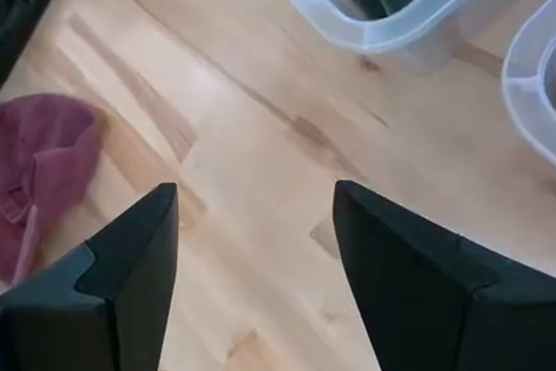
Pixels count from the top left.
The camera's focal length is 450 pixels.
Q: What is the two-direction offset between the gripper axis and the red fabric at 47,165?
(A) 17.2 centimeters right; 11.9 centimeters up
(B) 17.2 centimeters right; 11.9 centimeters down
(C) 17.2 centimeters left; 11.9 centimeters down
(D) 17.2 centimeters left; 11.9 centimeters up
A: C
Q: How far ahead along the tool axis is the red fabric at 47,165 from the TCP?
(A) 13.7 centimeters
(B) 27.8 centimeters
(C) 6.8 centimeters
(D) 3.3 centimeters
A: B
